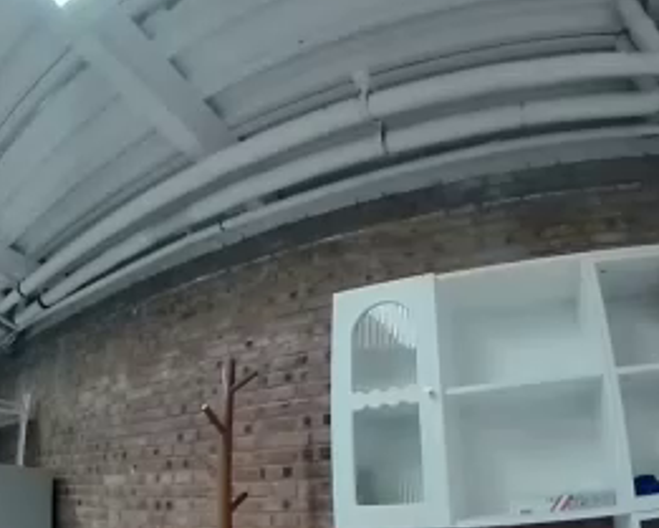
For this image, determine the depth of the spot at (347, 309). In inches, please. 42.8 inches
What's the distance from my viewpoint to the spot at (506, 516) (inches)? 25.2 inches
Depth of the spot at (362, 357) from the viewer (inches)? 39.0 inches
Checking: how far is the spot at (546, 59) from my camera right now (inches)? 43.4 inches
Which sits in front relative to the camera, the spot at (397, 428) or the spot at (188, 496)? the spot at (397, 428)
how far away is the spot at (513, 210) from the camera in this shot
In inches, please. 54.8 inches
